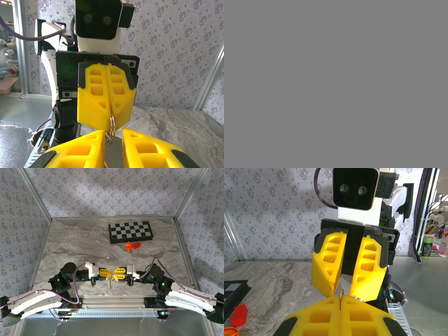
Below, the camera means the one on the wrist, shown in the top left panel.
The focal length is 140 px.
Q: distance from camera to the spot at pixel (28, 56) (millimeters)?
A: About 648 millimeters.
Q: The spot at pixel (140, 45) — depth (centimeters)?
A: Its depth is about 69.1 centimeters.
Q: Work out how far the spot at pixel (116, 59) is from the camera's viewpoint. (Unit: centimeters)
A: Around 14.8 centimeters.
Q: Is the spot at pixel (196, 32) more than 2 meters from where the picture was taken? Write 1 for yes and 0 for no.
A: 0
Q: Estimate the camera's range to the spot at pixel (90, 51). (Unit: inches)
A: Maybe 6.4 inches.
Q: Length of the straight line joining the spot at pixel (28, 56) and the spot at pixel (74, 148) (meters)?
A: I'd say 0.711 meters.
